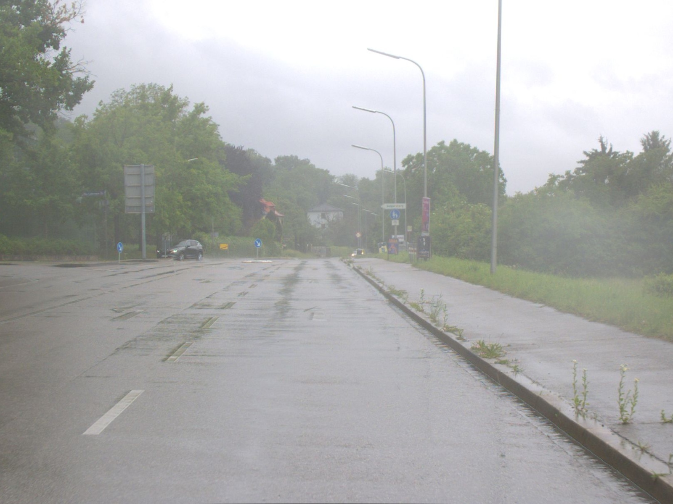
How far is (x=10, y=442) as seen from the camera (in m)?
10.1

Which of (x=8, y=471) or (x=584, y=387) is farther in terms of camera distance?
(x=584, y=387)

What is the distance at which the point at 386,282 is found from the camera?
42.6 m

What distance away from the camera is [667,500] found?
8.19 m

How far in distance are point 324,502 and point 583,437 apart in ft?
10.1

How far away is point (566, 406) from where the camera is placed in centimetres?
1179

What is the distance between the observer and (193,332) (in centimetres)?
2113

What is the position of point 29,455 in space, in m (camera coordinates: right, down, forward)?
(-2.03, 1.34, 9.51)

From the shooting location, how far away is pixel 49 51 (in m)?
47.8

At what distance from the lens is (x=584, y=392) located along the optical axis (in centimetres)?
1263

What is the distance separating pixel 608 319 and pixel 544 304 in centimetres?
454

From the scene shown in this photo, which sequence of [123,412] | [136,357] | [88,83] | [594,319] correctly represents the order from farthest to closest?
[88,83] → [594,319] → [136,357] → [123,412]

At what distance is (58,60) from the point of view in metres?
47.7

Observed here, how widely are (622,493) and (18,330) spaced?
1442 cm

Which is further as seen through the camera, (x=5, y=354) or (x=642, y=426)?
(x=5, y=354)

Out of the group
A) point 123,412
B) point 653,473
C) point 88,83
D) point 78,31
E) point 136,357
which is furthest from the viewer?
point 88,83

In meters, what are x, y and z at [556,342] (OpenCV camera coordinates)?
(2.72, 1.11, 17.86)

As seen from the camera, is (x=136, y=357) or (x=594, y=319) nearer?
(x=136, y=357)

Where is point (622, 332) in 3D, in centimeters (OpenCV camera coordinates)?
(371, 104, 1872)

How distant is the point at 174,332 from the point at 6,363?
5014 millimetres

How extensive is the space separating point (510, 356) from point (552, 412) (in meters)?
4.13

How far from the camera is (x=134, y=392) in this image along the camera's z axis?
13.6 meters

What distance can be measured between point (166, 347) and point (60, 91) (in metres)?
40.5
